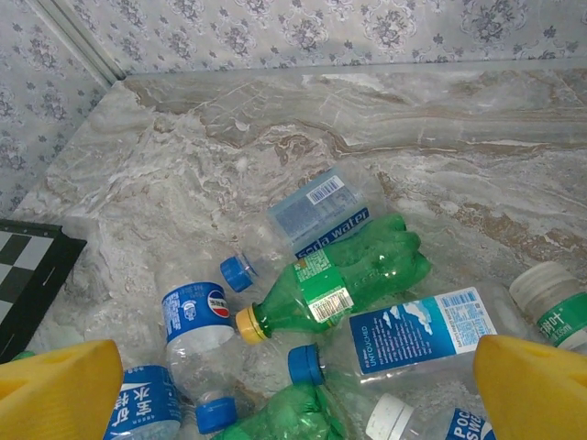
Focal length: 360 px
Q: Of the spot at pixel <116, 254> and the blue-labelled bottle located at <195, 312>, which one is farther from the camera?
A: The spot at pixel <116, 254>
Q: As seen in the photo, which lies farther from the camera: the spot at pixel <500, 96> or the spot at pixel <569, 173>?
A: The spot at pixel <500, 96>
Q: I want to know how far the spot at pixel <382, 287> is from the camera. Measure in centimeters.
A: 27.4 centimeters
